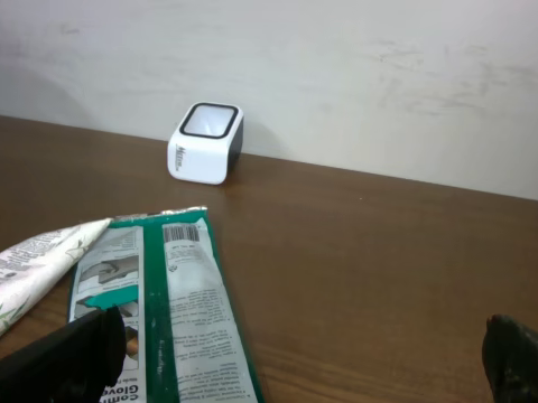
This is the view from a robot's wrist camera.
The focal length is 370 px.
Operator: Which side of the image should the teal packet at <147, 272> move toward to become horizontally centred?
[a] left
[b] right
Robot: [b]
Operator: As seen from the wrist camera, should the barcode at <177, 233> be pushed left or right so that it lines up with the gripper?
[a] right
[b] left
Robot: [a]
